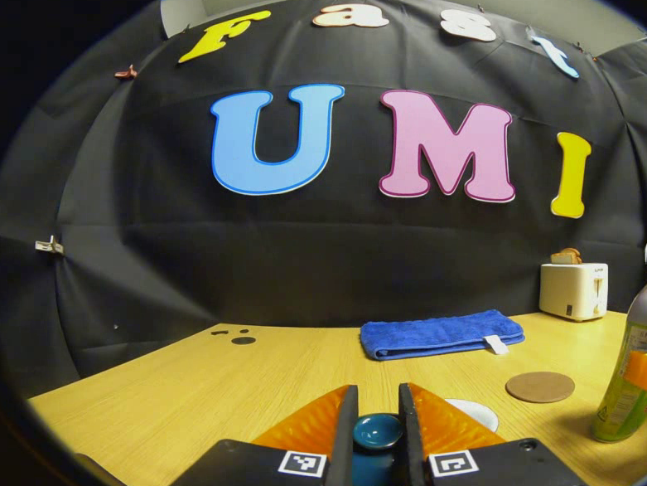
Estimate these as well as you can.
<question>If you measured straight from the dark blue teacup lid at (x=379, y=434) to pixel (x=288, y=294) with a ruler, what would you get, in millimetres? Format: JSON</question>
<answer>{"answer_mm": 542}</answer>
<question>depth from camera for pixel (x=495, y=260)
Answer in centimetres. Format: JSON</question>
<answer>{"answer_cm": 56.8}</answer>
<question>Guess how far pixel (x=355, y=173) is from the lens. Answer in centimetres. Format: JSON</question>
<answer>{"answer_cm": 56.8}</answer>
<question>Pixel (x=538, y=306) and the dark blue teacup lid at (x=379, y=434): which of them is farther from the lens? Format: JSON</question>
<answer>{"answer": "pixel (x=538, y=306)"}</answer>
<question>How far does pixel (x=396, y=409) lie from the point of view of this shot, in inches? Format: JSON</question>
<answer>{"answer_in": 9.3}</answer>
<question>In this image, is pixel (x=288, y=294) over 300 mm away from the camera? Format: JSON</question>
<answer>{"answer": true}</answer>
